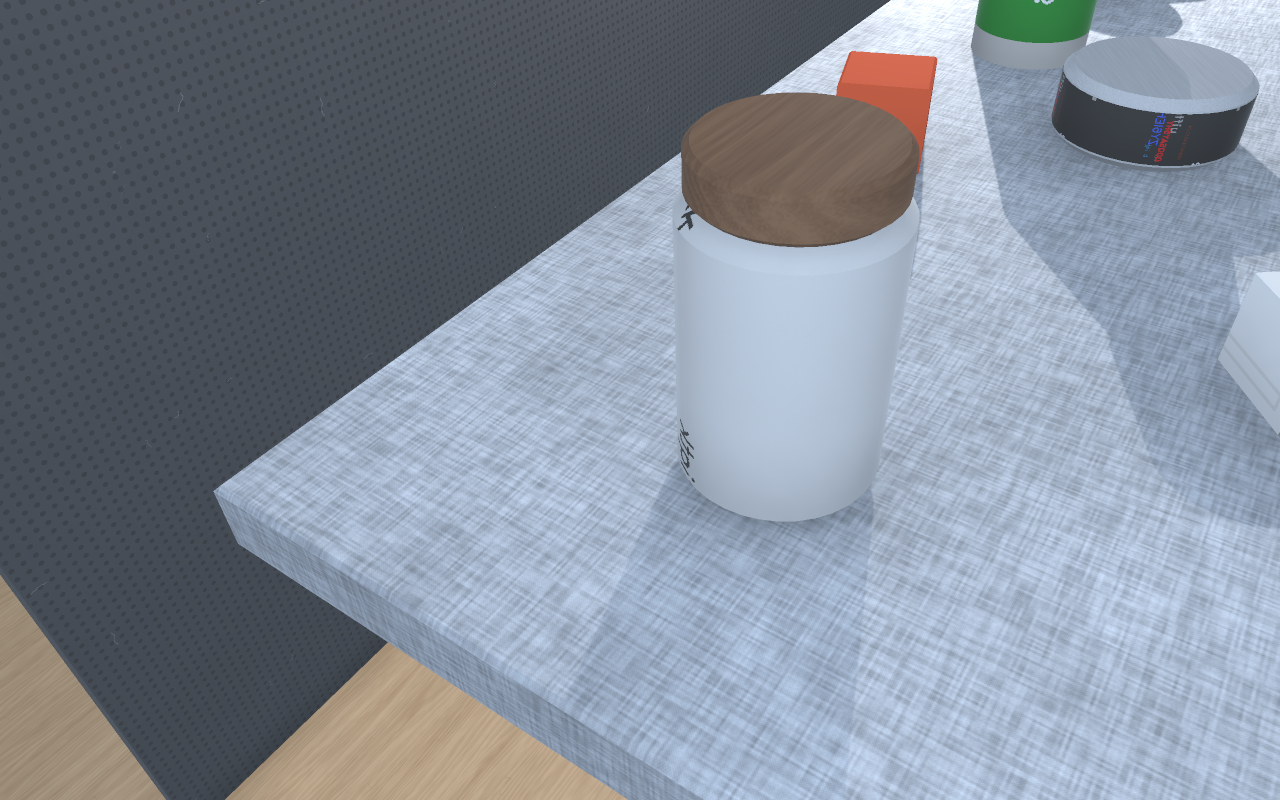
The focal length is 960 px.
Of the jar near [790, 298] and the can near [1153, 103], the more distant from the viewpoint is the can.
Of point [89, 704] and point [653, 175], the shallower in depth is point [653, 175].
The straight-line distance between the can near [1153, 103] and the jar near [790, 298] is 29cm.
